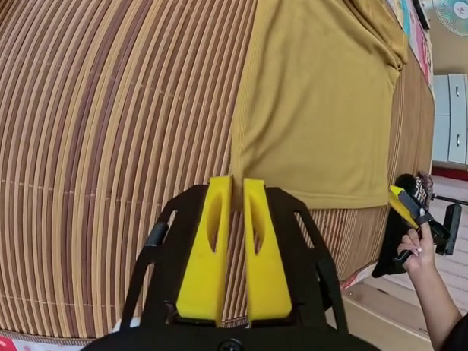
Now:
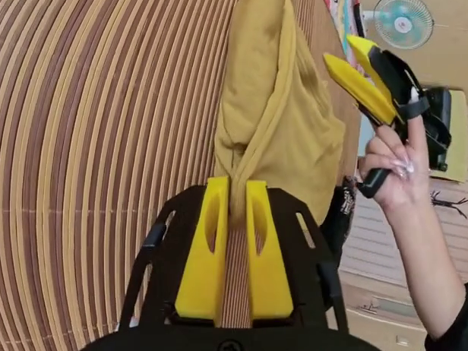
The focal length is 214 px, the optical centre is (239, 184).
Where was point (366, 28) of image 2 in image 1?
[428, 17]
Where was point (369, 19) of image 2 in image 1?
[430, 8]
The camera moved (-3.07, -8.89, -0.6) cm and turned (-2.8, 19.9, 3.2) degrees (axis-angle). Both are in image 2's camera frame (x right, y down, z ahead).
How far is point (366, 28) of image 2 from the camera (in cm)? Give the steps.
Match in image 1: (428, 17)
Lens distortion: too large to triangulate
Depth by eye ≈ 93.3 cm
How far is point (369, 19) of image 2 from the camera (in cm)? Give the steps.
Match in image 1: (430, 8)
Lens distortion: too large to triangulate
Depth by eye ≈ 88.6 cm
